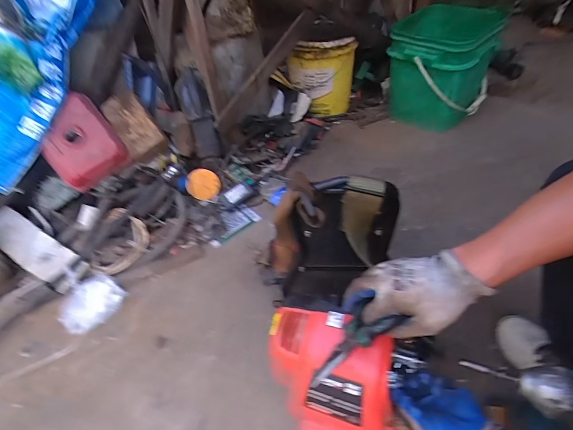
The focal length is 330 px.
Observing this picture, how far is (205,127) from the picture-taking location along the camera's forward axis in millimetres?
1071

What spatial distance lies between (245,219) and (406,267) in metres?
0.70

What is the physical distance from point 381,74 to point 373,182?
4.005 feet

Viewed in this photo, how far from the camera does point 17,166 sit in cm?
86.9

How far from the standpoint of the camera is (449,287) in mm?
360

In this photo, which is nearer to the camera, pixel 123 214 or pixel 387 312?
pixel 387 312

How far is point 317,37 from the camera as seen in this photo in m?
1.25

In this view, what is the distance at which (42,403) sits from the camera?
69.5 centimetres

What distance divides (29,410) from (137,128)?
76.2 centimetres

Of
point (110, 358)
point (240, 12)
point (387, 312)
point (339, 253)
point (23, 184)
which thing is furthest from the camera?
point (240, 12)

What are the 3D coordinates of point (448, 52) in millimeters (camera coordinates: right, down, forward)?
(543, -544, 1112)

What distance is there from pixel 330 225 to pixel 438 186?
0.68 metres

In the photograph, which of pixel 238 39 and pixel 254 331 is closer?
pixel 254 331

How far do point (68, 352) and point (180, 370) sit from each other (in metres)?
0.28

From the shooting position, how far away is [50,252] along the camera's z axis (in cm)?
89.6

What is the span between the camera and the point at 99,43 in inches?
42.52

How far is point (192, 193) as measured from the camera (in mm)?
1092

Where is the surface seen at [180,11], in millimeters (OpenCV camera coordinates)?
(-321, -615, 1003)

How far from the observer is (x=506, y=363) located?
0.68 m

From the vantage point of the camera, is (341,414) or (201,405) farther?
(201,405)

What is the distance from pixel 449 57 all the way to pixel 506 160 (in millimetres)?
395

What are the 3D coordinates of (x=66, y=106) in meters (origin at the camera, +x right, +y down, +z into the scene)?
(-0.619, -0.304, 0.933)

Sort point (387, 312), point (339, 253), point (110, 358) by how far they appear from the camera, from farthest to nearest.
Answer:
point (110, 358) > point (339, 253) > point (387, 312)
